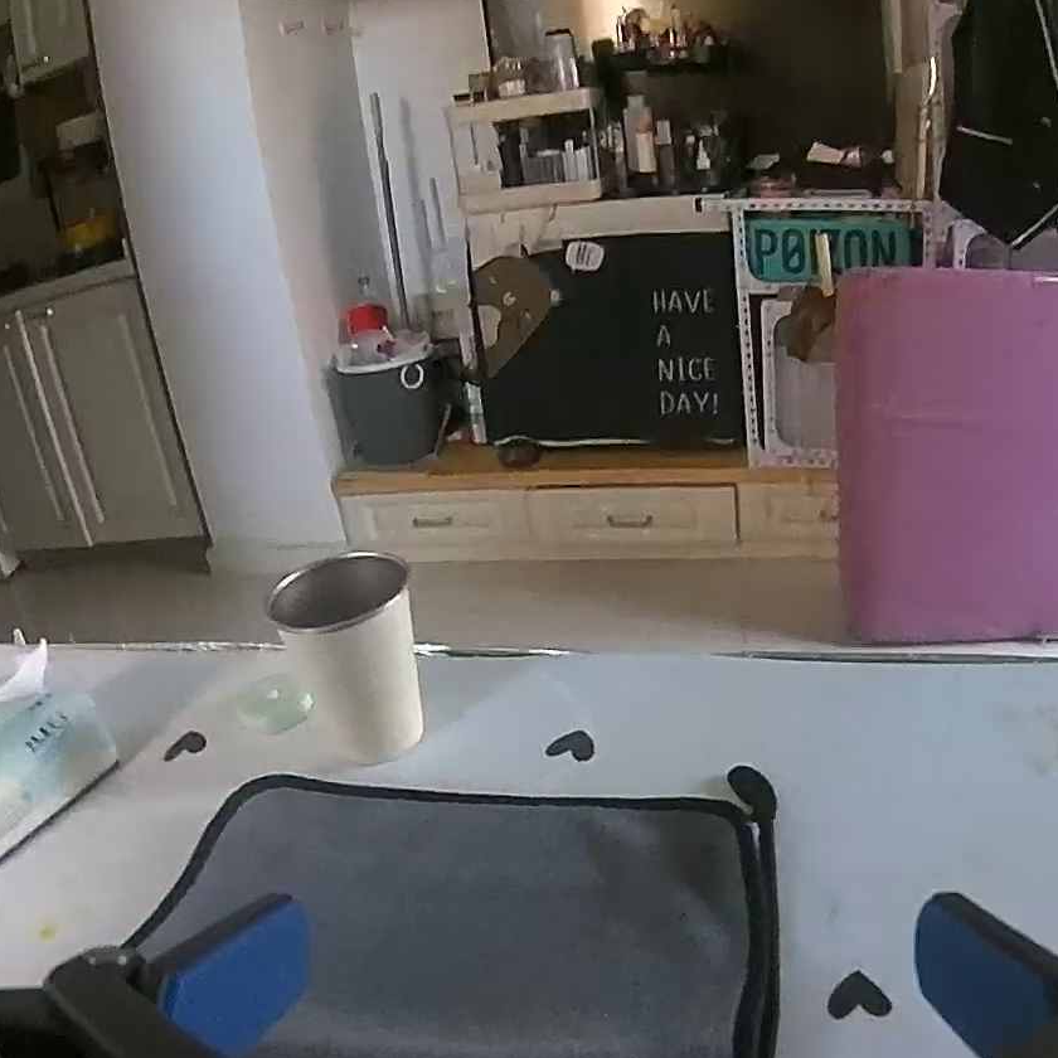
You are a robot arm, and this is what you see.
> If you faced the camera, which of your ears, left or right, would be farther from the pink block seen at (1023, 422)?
Right
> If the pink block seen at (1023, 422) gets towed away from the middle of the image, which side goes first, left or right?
Right
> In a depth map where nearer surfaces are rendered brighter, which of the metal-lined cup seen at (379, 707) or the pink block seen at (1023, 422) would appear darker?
The pink block
